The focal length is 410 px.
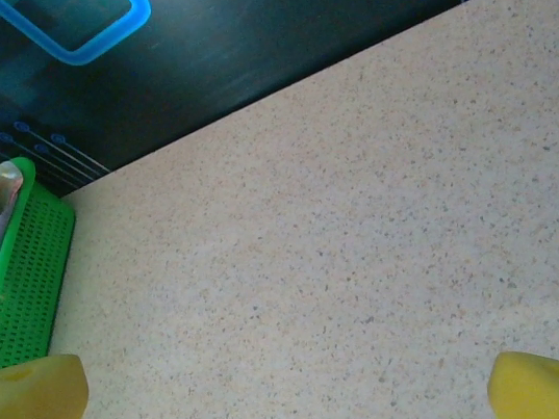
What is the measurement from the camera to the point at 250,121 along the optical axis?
48.5 centimetres

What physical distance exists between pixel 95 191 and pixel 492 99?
527 mm

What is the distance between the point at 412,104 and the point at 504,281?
180 millimetres

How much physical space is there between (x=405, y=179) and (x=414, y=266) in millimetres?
78

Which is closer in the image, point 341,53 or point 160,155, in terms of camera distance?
point 341,53

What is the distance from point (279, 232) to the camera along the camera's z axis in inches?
15.42

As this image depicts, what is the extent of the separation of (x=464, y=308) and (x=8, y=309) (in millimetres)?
469

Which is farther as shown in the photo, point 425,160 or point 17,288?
point 17,288

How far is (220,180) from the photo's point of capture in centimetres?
46.8

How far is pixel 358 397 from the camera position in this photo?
28.9cm

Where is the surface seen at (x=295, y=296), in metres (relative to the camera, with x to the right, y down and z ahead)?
(0.014, 0.076, 0.353)

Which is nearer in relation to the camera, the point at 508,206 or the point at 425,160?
the point at 508,206

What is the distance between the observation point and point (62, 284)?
54.6 cm

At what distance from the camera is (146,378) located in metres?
0.400

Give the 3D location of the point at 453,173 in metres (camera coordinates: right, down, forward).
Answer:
(0.139, -0.029, 0.326)

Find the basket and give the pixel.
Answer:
(24, 283)

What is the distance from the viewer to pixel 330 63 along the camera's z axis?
466 mm

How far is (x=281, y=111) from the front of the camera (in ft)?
1.523
